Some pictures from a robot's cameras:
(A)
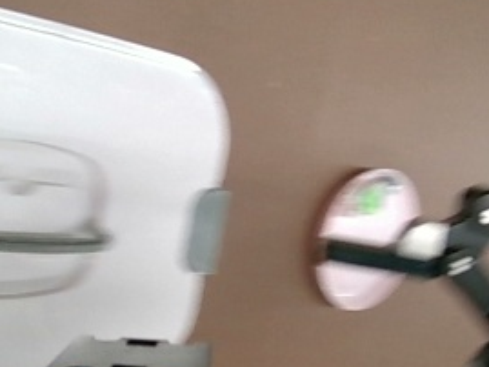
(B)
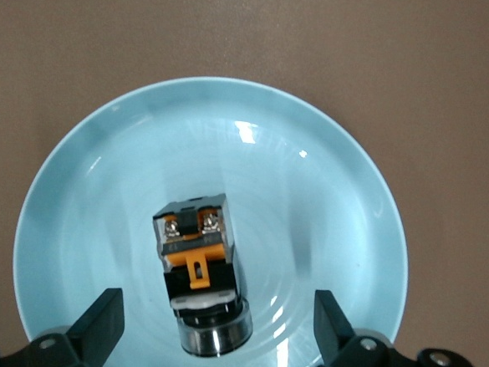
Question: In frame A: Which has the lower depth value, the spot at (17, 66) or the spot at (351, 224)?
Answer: the spot at (17, 66)

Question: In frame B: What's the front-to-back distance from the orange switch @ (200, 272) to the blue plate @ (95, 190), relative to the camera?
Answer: 0.025m

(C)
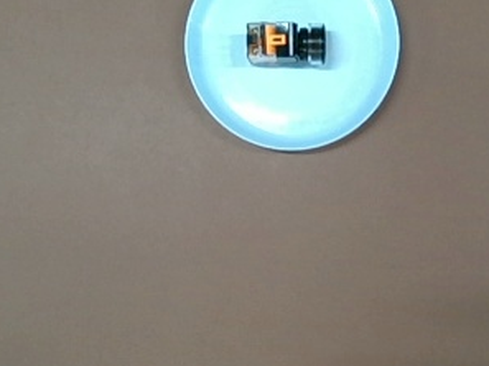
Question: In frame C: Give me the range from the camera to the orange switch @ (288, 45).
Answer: 0.535m

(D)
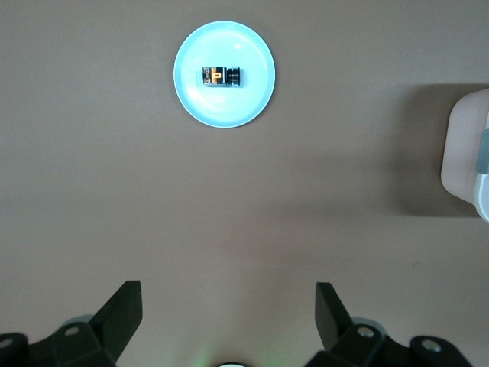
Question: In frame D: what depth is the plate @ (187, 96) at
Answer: 0.558m

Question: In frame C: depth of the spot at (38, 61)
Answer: 0.612m

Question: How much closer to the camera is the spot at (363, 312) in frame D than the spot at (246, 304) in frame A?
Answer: 0.141m

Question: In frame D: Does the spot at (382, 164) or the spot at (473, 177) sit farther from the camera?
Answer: the spot at (382, 164)

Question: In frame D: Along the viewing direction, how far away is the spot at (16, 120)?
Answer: 0.585m

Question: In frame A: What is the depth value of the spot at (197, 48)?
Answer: 0.679m

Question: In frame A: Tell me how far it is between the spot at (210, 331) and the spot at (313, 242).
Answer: 0.176m

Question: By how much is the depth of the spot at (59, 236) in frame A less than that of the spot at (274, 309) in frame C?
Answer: 0.135m

